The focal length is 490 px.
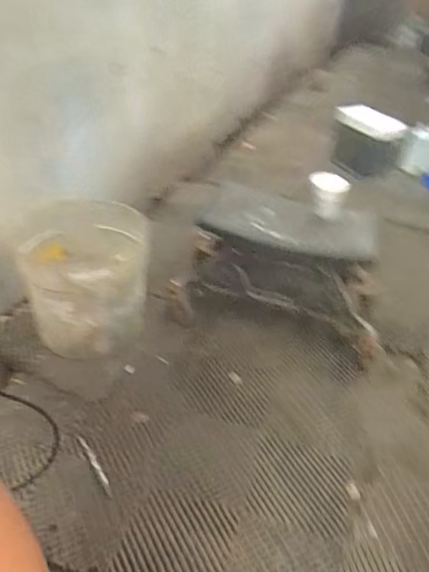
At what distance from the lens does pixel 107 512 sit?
36.25 inches

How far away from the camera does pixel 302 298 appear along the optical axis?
1291 millimetres

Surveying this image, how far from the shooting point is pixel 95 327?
3.573 ft

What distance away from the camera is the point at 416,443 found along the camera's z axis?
1.137m

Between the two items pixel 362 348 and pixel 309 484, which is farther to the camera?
pixel 362 348

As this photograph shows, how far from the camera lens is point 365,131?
234.6 cm

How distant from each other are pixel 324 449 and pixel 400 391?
30.5 cm

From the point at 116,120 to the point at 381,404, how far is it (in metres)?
1.077

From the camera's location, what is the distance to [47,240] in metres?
1.224

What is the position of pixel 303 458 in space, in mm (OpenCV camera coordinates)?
(189, 368, 1050)

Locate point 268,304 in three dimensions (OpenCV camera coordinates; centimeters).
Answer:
(14.4, 4.8, 131.4)

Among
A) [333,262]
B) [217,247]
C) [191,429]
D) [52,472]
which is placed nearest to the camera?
[52,472]

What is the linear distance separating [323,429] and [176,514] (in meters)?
0.385

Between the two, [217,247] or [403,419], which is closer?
[403,419]

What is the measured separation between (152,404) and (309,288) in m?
0.493

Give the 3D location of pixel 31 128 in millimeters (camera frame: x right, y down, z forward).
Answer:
(-434, -374, 1168)

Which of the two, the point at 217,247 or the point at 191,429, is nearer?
the point at 191,429

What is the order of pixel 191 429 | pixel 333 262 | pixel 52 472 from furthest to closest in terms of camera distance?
1. pixel 333 262
2. pixel 191 429
3. pixel 52 472

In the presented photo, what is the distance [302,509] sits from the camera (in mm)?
964

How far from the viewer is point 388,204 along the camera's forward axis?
6.123 feet

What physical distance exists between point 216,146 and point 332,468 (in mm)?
1651

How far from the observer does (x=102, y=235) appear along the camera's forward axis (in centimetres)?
126.6

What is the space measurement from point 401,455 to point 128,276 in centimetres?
72.3
